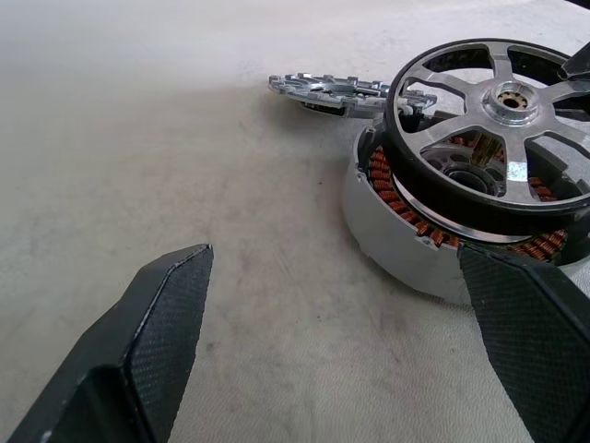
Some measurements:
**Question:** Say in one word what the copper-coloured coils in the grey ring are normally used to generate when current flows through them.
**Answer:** Magnetism

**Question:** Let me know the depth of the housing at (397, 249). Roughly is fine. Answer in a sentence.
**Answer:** Along the camera's viewing axis, the housing at (397, 249) is 107mm out.

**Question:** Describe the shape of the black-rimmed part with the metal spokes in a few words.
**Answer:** Round, like a spoked wheel

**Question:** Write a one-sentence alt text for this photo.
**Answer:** A robot gripper's black fingers reach over a pale surface with a partly disassembled electric motor on it.

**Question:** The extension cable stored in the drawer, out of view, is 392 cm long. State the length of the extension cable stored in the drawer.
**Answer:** The extension cable in the drawer is 392 cm long.

